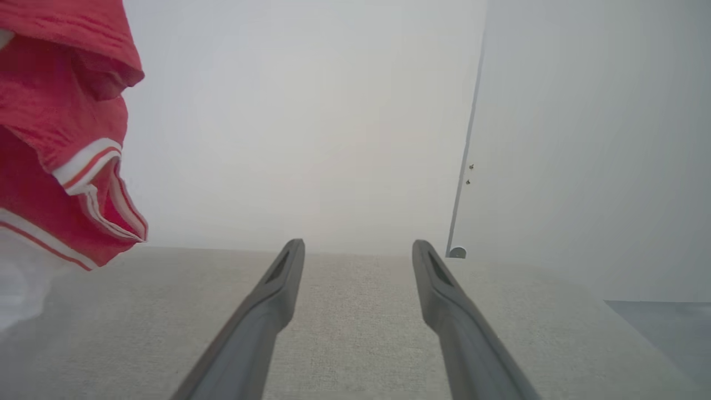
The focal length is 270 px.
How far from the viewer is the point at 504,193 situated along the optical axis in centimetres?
66.1

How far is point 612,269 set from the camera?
28.87 inches

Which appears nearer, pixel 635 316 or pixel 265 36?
pixel 265 36

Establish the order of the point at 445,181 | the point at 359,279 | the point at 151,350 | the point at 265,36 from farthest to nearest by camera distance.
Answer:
the point at 445,181
the point at 265,36
the point at 359,279
the point at 151,350

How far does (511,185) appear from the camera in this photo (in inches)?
25.73

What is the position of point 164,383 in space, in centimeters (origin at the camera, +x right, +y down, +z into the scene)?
(-16.6, 16.2, 23.4)

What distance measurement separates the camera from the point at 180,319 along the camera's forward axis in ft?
0.998

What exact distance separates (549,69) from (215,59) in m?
0.674

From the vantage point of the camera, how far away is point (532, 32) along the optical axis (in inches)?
20.94

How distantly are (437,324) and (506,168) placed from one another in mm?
660

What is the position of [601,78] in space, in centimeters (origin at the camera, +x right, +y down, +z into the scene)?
(53.1, -25.8, 56.9)

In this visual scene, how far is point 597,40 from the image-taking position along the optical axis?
539 millimetres

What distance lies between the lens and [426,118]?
1.853ft

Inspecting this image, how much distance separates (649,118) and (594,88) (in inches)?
6.52

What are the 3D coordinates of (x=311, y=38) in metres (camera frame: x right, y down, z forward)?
(-0.079, -0.300, 0.512)

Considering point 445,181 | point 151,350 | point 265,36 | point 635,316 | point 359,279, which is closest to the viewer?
point 151,350

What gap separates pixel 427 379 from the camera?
0.251 metres

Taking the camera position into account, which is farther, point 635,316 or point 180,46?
point 635,316

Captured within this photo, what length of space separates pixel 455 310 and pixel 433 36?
56.6 cm

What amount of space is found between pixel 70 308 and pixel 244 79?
446 millimetres

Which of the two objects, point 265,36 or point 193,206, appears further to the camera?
point 193,206

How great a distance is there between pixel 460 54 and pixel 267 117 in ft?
1.305

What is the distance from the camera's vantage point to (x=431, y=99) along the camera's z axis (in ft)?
1.810
